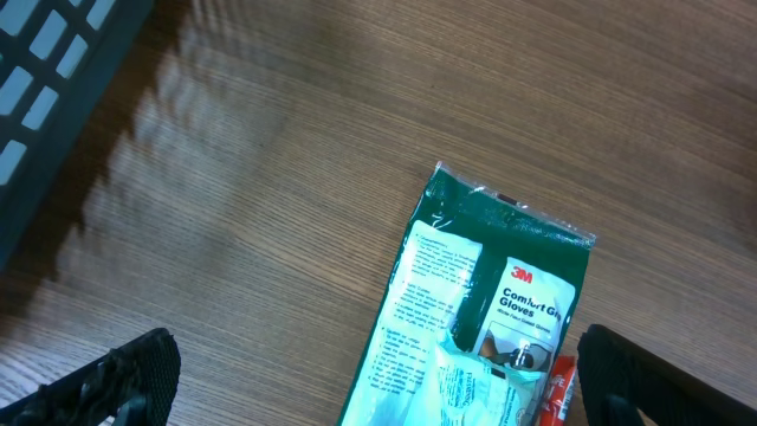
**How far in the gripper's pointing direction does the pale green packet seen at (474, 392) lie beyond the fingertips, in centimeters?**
Close to 8.6 centimeters.

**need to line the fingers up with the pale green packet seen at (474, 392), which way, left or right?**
My answer: right.

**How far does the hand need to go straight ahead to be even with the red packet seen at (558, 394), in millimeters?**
About 103 millimeters.

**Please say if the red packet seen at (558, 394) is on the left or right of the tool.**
Going by the photo, right.

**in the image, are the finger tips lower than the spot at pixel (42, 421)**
No.

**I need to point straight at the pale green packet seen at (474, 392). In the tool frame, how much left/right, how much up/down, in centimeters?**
Shift 5.7 centimeters right and 12.2 centimeters down.

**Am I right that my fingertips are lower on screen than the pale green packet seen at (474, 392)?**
No.

